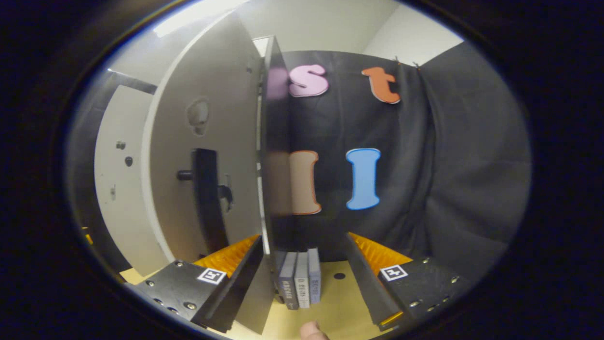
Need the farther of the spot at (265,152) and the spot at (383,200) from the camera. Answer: the spot at (383,200)
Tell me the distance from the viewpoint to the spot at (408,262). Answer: 0.067 m
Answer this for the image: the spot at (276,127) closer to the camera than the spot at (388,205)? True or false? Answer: true
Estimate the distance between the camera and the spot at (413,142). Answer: 0.607 m
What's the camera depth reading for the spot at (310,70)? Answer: 0.641 m
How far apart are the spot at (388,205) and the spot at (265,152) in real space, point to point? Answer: 0.658 m
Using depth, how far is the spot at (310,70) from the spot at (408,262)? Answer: 0.873 m
